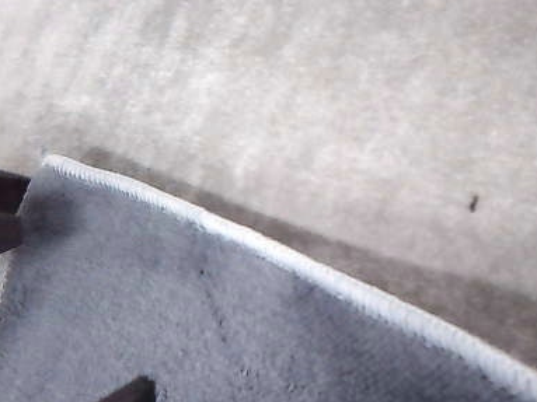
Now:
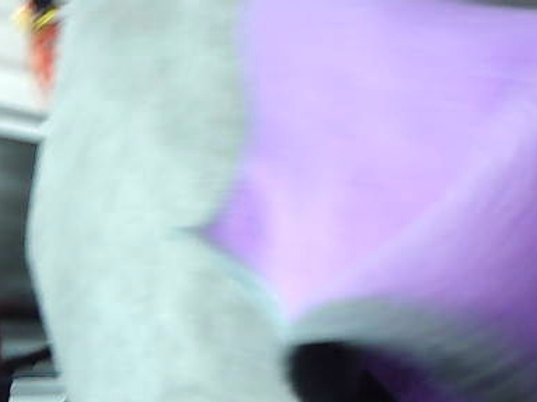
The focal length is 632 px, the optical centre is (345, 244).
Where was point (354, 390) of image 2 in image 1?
on the gripper
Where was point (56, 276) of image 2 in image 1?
out of view
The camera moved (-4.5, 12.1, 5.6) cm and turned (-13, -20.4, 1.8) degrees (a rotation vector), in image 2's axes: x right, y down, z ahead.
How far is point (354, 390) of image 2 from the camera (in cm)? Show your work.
In image 1: it moves with the camera, so can't triangulate
Depth: about 11.7 cm
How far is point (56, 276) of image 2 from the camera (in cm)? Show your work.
In image 1: out of view, so can't triangulate
Depth: about 59.4 cm
